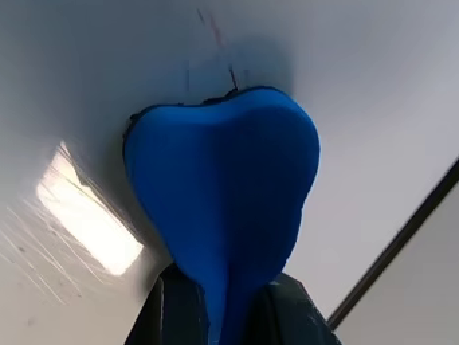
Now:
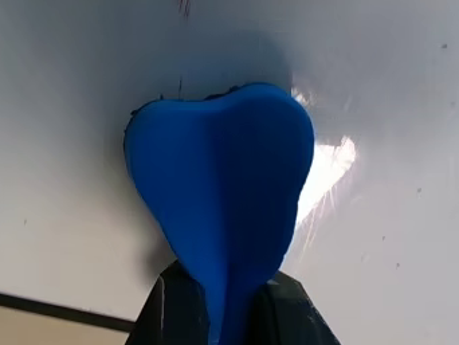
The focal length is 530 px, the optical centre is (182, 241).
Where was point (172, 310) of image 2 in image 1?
on the gripper
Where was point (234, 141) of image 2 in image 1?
moved
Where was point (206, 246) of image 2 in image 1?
moved
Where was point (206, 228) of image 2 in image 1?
moved
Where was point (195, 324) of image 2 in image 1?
on the gripper
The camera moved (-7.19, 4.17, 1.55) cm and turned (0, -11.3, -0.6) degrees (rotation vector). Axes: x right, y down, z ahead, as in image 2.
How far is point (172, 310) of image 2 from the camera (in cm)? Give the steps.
Match in image 1: it moves with the camera, so can't triangulate
Depth ≈ 9.9 cm
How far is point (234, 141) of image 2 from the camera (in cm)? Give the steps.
Match in image 1: it moved, so can't triangulate
Depth ≈ 9.9 cm
